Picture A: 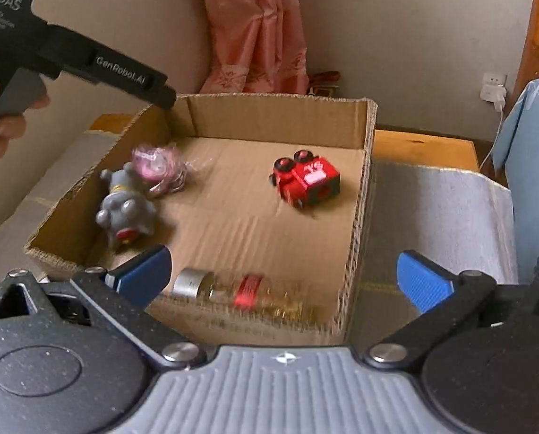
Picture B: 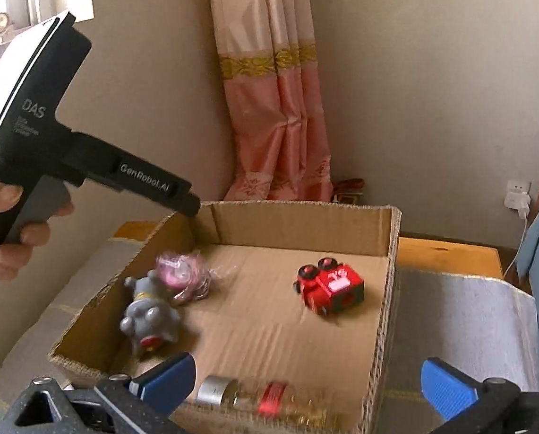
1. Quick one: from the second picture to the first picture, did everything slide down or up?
Up
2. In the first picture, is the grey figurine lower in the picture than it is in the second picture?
No
